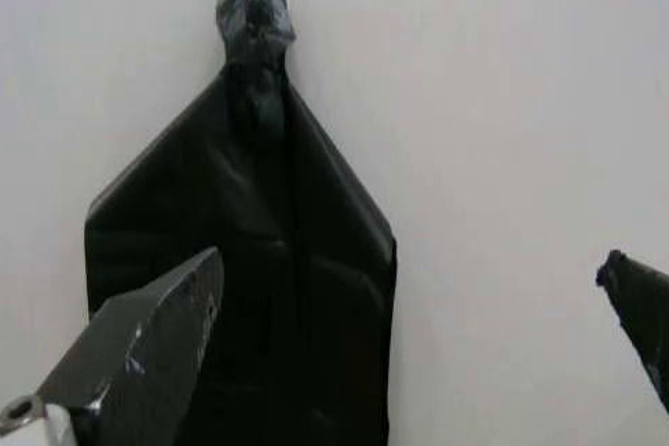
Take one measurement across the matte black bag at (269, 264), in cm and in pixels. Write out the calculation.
Physical size ≈ 28.9 cm
Edges: (87, 264), (395, 264)
Size in pixels = 395 - 87 = 308 px
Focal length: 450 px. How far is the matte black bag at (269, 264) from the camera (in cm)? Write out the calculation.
Depth = focal length × physical size / size in pixels = 450 × 28.9 / 308 = 42.2 cm
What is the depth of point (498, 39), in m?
0.41
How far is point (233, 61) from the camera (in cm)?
40.1
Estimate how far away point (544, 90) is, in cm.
41.4
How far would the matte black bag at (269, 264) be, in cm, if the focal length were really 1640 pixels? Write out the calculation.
Depth = focal length × physical size / size in pixels = 1640 × 28.9 / 308 = 153.9 cm
